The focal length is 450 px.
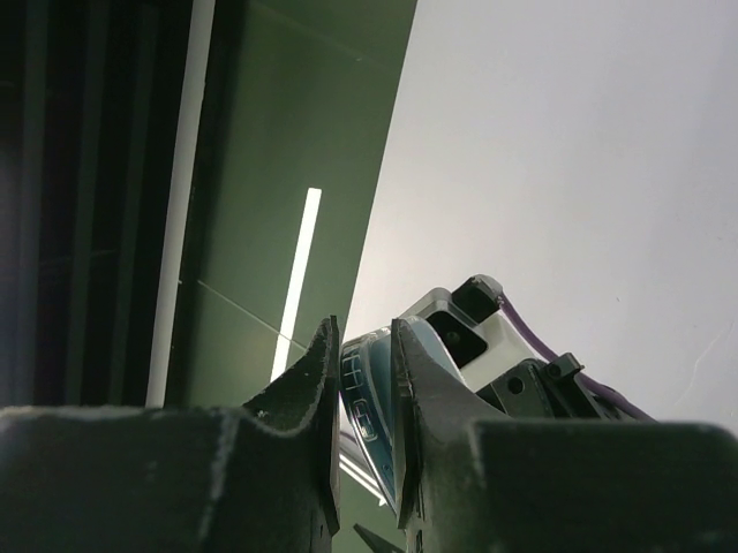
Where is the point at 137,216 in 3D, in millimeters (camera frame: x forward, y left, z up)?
(1604, 847, 230)

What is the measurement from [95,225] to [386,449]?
1.718 meters

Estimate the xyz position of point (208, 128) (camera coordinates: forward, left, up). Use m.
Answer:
(1.493, 0.553, 0.506)

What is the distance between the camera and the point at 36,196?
1.429 meters

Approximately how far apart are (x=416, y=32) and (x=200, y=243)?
107.4 centimetres

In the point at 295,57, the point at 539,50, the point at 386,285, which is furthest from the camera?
the point at 295,57

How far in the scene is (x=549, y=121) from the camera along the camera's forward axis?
67.5 centimetres

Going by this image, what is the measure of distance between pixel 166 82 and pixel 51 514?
173.6 cm

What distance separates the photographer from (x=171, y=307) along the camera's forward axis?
5.434 ft

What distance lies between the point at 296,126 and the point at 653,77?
0.877 m

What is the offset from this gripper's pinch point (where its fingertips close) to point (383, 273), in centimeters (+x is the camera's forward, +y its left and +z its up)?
(74.3, -1.9, 3.0)

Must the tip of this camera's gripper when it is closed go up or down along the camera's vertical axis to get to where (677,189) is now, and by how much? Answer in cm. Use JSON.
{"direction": "up", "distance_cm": 13.7}

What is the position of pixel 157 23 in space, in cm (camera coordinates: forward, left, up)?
(144.6, 70.4, 83.3)

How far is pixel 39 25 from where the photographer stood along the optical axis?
1.323 m

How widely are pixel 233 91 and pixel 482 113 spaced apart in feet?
3.125

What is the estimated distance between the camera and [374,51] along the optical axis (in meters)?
1.046

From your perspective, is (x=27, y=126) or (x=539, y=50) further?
(x=27, y=126)

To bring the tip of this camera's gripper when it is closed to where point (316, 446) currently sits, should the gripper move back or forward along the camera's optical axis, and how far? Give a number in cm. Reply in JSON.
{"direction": "back", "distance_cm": 9.3}

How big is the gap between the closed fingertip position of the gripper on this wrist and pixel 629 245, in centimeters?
59.9

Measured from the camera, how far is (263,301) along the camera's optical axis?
4.513 feet

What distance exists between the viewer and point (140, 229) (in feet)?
5.288

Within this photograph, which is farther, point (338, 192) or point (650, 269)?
point (338, 192)

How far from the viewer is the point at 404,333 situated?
0.129 m

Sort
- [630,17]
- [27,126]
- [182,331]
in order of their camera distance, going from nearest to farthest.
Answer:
[630,17] < [27,126] < [182,331]

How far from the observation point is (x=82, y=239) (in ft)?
4.994

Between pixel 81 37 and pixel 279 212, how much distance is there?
82.6 centimetres
